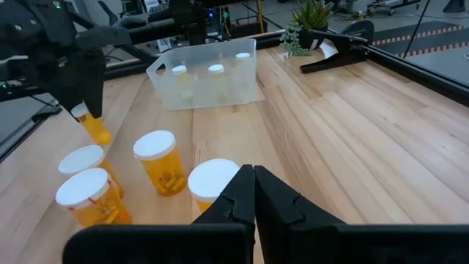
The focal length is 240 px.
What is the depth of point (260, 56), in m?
0.64
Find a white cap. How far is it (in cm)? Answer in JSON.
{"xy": [214, 172], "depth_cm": 20.3}
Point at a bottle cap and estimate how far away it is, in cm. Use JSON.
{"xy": [85, 158], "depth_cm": 25.4}
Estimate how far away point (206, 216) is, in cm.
6.1
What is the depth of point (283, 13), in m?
4.42
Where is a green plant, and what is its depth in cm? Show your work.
Location: (313, 13)
Edges: (293, 15), (331, 15)
Size in pixels = 331 - 293 = 38 px
Actual size ≈ 9.2 cm
Depth = focal length · actual size / size in pixels = 240 · 9.2 / 38 = 58.1 cm
